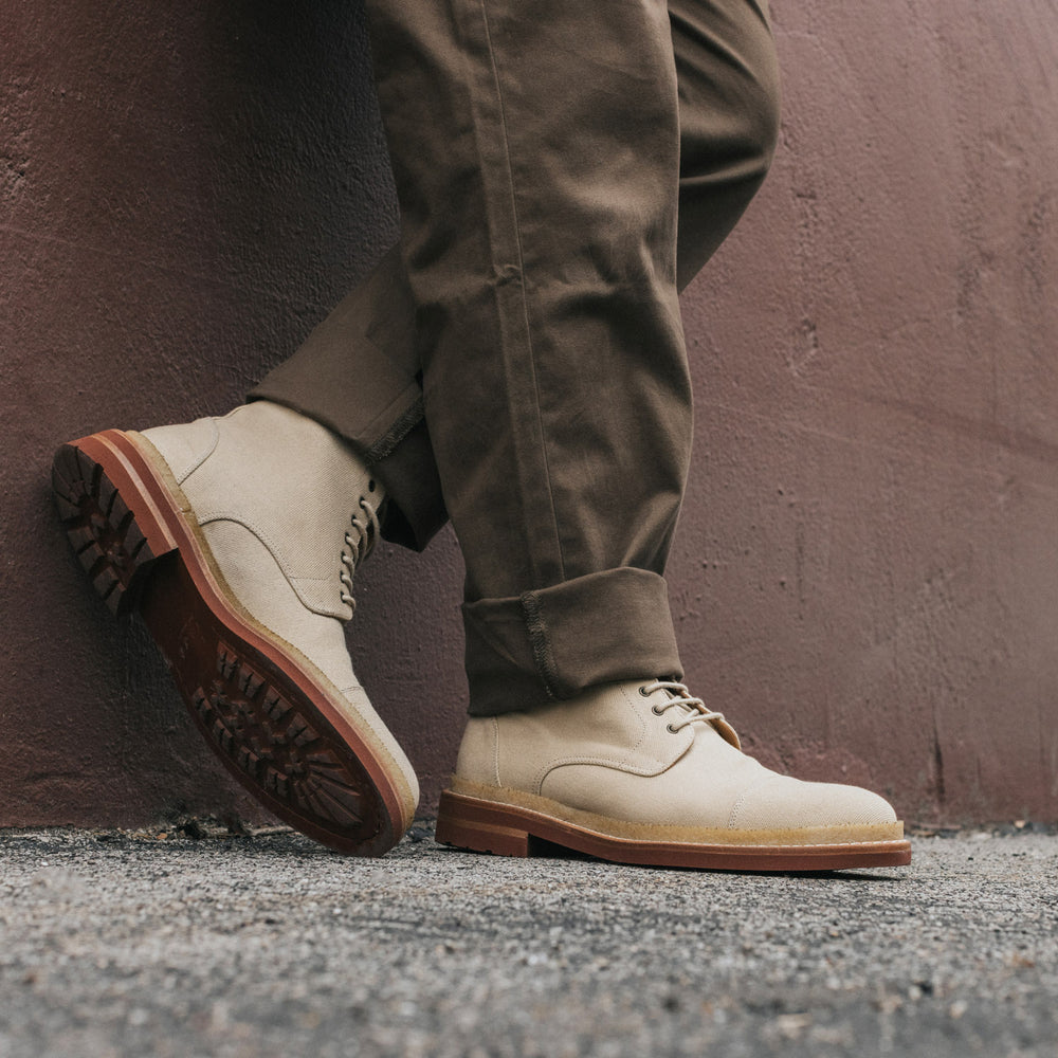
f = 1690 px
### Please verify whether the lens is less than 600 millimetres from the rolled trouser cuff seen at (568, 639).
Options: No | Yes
No

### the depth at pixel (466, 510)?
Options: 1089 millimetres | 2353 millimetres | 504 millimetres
1089 millimetres

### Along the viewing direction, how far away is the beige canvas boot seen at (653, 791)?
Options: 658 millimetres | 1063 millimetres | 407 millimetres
1063 millimetres

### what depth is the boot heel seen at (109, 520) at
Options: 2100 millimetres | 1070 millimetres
1070 millimetres

